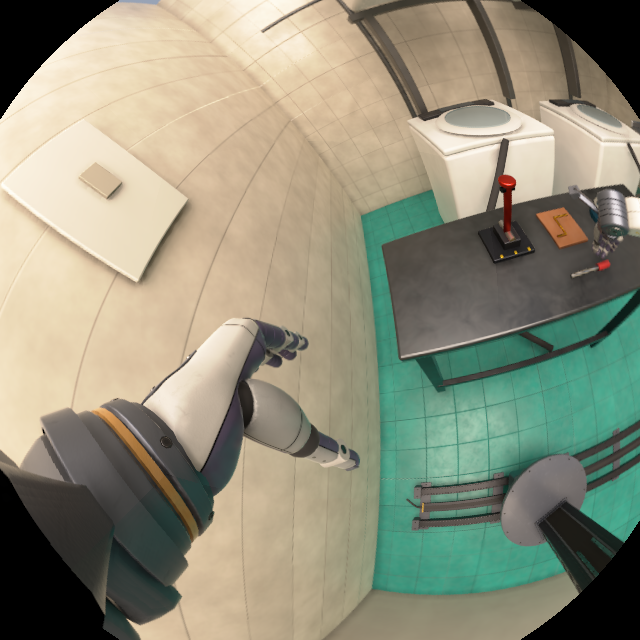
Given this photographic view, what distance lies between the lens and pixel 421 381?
1.227 meters

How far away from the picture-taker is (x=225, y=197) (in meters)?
0.615

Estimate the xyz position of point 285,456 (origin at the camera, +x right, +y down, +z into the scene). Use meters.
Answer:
(-0.101, 0.399, 0.578)

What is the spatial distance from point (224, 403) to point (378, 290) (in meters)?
1.692

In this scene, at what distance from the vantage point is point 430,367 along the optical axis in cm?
67.3

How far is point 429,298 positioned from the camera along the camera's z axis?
1.770 feet

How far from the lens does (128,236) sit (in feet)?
1.068

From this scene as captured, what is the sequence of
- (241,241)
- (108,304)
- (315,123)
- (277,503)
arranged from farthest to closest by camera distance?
(315,123), (241,241), (277,503), (108,304)

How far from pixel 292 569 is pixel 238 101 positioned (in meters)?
2.039

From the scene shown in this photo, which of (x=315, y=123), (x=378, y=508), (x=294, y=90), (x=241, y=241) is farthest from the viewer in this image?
(x=315, y=123)

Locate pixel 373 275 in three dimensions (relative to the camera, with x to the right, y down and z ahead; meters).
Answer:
(0.428, -0.356, 1.765)

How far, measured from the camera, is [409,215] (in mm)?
1809

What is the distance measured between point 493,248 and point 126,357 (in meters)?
0.868

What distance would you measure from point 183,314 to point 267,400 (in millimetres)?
446

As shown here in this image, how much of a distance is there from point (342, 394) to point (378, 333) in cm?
69.6

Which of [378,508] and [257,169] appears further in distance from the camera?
[378,508]

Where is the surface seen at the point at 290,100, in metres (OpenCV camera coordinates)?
(-0.223, -1.663, 1.141)

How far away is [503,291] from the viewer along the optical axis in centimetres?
42.4

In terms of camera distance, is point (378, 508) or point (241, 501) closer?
point (241, 501)

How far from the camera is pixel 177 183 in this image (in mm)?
459

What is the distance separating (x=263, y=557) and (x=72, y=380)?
2.062 feet

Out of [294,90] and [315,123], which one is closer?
[294,90]

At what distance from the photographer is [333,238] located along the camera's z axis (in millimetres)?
1314
